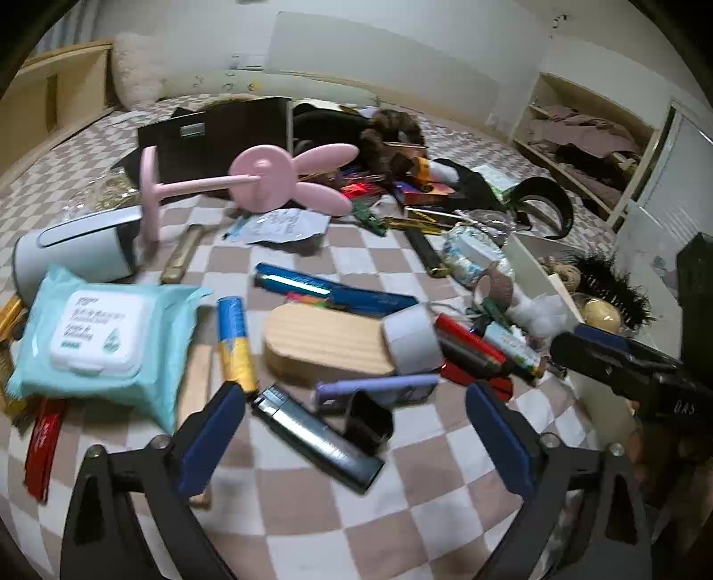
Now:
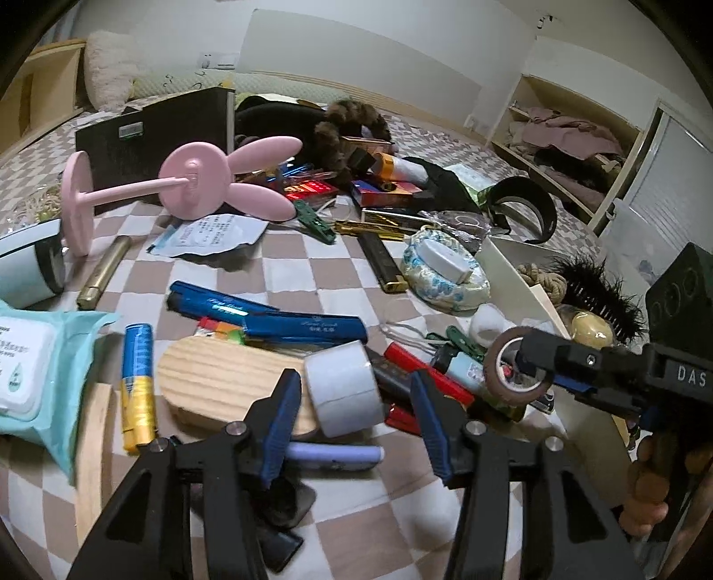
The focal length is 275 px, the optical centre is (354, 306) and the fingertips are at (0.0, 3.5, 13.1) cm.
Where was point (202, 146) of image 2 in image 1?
[270, 148]
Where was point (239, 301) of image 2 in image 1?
[317, 280]
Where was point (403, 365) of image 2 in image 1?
[450, 332]
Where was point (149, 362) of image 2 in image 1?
[244, 327]
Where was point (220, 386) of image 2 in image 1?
[319, 340]
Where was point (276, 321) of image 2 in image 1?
[351, 294]
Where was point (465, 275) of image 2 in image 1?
[494, 264]
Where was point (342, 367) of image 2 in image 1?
[412, 324]
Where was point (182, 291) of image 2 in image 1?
[266, 271]
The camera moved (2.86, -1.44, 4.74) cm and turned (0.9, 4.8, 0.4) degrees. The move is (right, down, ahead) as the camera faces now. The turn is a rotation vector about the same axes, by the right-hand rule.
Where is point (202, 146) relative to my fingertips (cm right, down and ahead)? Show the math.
Match in image 1: (270, 148)
Lens distortion: too large to triangulate
Depth ≈ 18.4 cm
Right of the camera ≈ -13.4 cm
Down from the camera ≈ -14.1 cm
Offset = (right, down, depth) - fingertips = (-13.4, -14.1, 18.4) - (0.0, 3.5, 13.1) = (-13.4, -17.6, 5.3) cm
Would the fingertips close on that exact spot? no
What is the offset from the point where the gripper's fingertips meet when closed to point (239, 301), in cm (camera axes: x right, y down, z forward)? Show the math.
Match in image 1: (317, 280)
Lens distortion: too large to triangulate
Depth ≈ 16.9 cm
Right of the camera ≈ -7.5 cm
Down from the camera ≈ -0.3 cm
Offset = (right, down, depth) - fingertips = (-7.5, -0.3, 16.9) - (0.0, 3.5, 13.1) = (-7.5, -3.8, 3.8) cm
Would the fingertips close on that exact spot? no
